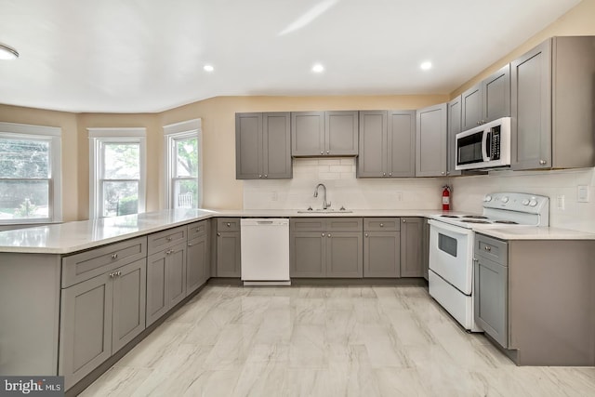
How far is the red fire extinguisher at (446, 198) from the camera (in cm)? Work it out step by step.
Edges: (446, 185), (445, 211)
Physical size ~ 35.0 cm
Size in pixels = sqrt((446 - 445)**2 + (211 - 185)**2) = 26 px
Focal length ~ 310 px
Distance = focal length * physical size / size in pixels = 310 * 35.0 / 26 = 417.3 cm
